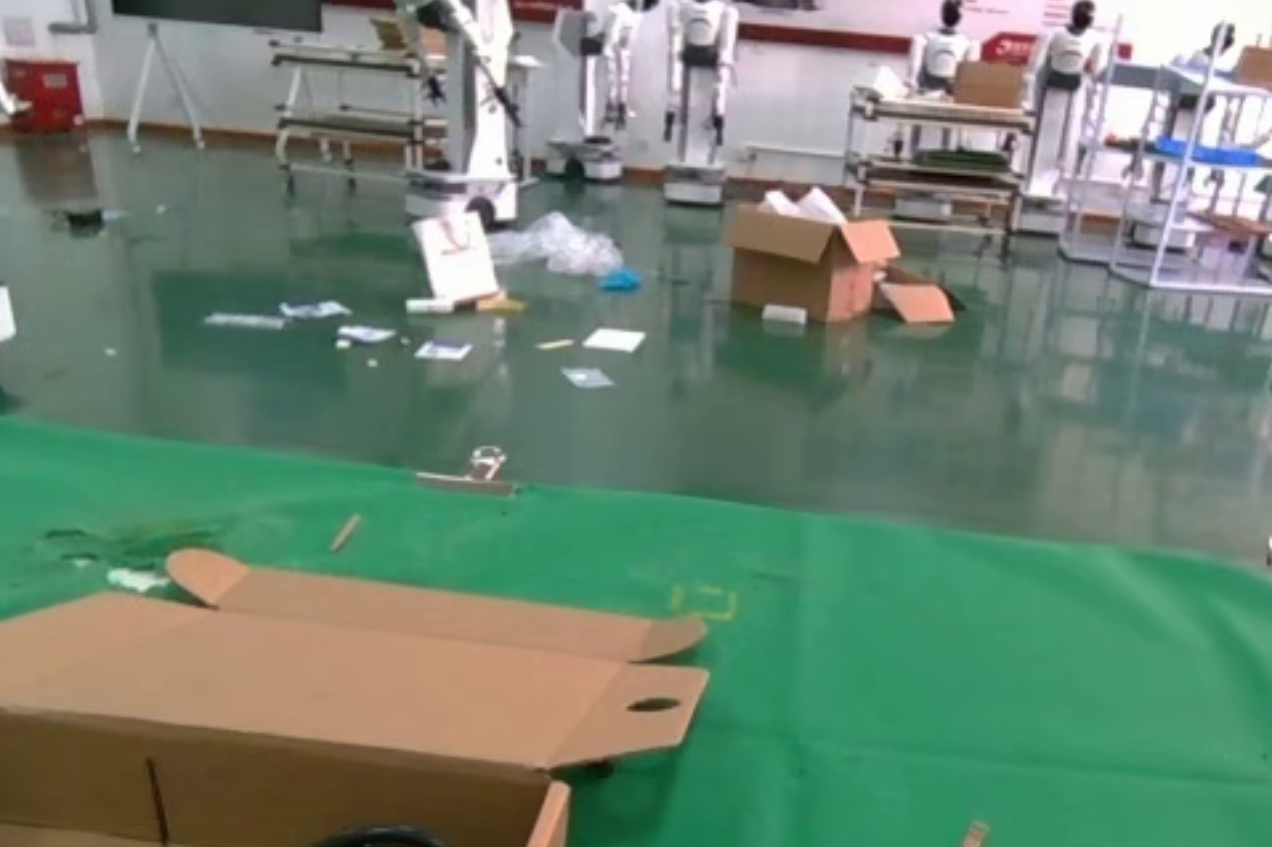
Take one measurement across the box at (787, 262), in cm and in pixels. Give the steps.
Physical size ≈ 58.7 cm
Edge pixels: (733, 256), (875, 274)
Size in the image = √((875 - 733)² + (274 - 256)²) = 143 px
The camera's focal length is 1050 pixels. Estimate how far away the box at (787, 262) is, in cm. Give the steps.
Depth = focal length · physical size / size in the image = 1050 · 58.7 / 143 = 431.0 cm
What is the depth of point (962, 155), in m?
6.160
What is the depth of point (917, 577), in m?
0.678
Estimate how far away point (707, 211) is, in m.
6.315
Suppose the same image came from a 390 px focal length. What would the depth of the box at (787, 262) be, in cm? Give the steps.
Depth = focal length · physical size / size in the image = 390 · 58.7 / 143 = 160.1 cm
